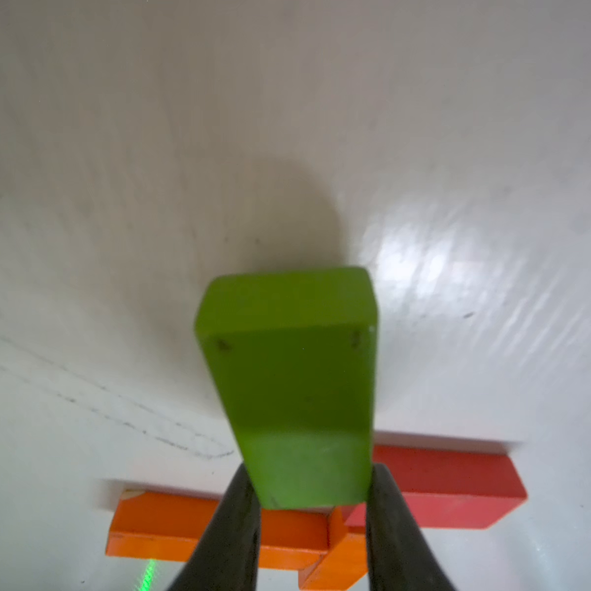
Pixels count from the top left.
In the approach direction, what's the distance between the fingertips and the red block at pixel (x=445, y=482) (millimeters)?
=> 10 millimeters.
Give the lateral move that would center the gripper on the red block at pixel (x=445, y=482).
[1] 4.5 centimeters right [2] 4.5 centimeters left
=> [1]
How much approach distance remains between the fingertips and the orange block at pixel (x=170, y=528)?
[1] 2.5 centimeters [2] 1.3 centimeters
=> [2]
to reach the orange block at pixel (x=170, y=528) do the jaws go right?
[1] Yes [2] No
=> [2]
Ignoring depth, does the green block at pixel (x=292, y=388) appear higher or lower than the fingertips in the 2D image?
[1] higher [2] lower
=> [1]
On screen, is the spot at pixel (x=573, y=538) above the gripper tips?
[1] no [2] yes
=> [1]
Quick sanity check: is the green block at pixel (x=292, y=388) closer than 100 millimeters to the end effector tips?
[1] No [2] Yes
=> [2]
